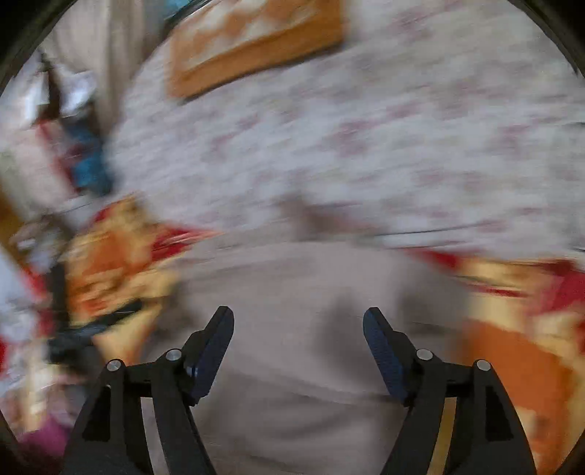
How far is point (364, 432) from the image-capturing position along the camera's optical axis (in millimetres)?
146

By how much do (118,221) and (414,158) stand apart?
75.6 centimetres

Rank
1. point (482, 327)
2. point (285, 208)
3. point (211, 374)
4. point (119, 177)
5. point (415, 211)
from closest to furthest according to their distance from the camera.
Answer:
point (211, 374)
point (482, 327)
point (415, 211)
point (285, 208)
point (119, 177)

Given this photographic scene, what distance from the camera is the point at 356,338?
0.748 feet

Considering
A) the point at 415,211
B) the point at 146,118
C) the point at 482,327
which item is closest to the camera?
the point at 482,327

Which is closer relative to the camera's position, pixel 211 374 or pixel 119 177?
pixel 211 374

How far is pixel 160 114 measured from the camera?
1.383ft

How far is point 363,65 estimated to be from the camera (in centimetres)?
23.8

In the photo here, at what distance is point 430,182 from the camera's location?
0.26 m

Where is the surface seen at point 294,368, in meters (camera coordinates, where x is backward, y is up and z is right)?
(-0.224, -0.131, -0.002)

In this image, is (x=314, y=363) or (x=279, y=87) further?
(x=279, y=87)

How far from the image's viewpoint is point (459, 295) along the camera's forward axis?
0.23 m

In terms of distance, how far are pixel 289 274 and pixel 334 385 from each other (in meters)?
0.17

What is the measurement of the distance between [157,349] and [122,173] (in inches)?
27.19

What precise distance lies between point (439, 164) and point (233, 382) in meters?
0.38

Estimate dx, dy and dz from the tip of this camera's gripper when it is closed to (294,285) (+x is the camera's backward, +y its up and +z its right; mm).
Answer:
(-184, -14, -4)

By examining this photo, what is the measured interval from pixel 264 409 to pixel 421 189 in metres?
0.33

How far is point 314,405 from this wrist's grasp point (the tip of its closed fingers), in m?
0.13

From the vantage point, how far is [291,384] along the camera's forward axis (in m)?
0.21

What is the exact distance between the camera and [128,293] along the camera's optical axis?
0.40 meters

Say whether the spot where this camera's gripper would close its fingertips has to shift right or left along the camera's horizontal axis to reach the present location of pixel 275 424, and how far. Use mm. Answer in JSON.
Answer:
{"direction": "left", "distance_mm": 22}

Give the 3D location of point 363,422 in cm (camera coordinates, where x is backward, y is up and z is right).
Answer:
(-15.1, -15.4, 6.0)

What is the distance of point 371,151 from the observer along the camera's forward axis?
28.7 cm

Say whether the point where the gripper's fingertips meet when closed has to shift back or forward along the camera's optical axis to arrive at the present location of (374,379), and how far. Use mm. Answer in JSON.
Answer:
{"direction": "forward", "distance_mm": 51}

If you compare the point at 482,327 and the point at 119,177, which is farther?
the point at 119,177

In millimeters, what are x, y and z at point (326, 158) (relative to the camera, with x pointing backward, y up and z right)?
(-316, 136, 45)

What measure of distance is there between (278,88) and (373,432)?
0.47 metres
